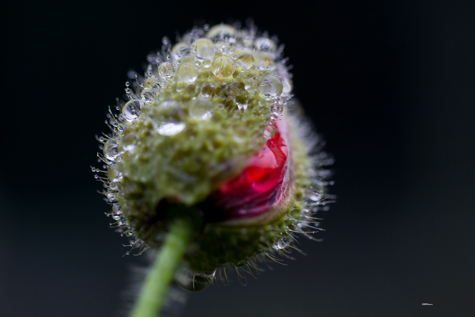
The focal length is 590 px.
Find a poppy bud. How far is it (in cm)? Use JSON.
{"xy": [215, 152], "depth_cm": 4.1}
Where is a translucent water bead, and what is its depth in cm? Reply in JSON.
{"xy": [193, 280], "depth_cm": 4.8}
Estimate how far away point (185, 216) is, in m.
0.04
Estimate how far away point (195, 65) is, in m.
0.05
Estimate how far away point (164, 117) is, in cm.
4.3
